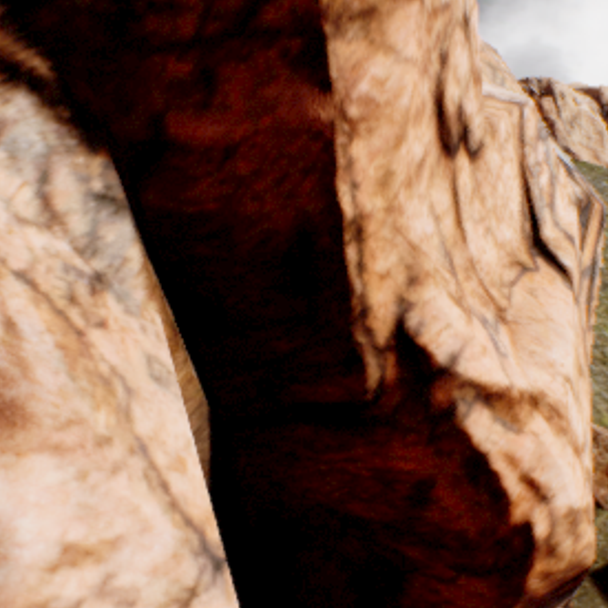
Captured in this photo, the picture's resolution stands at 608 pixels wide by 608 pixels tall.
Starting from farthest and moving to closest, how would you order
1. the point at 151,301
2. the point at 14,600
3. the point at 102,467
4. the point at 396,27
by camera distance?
1. the point at 396,27
2. the point at 151,301
3. the point at 102,467
4. the point at 14,600

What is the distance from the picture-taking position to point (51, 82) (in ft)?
19.6

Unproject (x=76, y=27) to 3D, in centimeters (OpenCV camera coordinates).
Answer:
(-193, -233, 624)

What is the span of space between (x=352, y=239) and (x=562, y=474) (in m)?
3.82

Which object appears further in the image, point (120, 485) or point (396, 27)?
point (396, 27)

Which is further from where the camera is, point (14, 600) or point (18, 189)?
point (18, 189)

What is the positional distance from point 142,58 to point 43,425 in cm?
341

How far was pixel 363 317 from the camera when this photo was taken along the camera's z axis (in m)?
7.06

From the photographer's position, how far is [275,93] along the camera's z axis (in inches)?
245

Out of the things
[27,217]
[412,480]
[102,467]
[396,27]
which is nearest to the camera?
[102,467]

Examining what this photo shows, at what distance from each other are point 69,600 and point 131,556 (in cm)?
45

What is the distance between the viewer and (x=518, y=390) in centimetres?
794

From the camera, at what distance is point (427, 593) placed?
8.24 metres

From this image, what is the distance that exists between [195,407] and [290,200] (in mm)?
2157

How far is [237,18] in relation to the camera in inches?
239

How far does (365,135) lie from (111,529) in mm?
4167

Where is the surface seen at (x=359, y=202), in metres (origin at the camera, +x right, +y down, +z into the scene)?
(0.54, -0.95, 6.81)

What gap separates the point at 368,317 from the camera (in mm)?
7078

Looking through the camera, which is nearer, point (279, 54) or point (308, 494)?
point (279, 54)

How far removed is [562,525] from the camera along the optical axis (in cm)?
826

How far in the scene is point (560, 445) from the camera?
8.16 meters

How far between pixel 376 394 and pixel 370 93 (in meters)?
2.89

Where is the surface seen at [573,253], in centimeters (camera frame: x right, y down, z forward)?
(444, -81, 1159)
